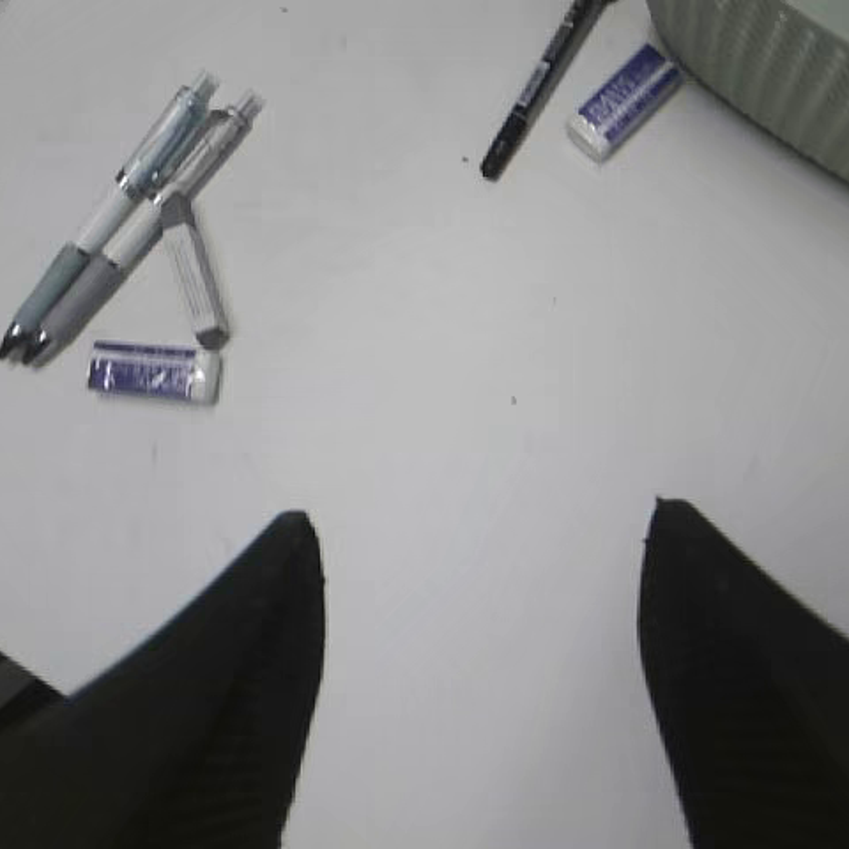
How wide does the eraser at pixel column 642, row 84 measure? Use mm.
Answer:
approximately 22 millimetres
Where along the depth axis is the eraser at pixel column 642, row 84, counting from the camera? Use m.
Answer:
approximately 0.355 metres
